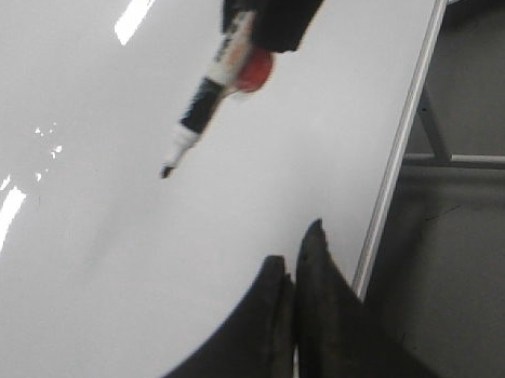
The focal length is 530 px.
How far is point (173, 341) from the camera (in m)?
0.425
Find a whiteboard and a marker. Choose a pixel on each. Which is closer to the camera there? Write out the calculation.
Whiteboard: pixel (101, 268), depth ≈ 40.9 cm
Marker: pixel (233, 54), depth ≈ 25.2 cm
Depths: 25.2 < 40.9
Closer to the camera: marker
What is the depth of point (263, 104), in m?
0.516
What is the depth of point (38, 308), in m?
0.381
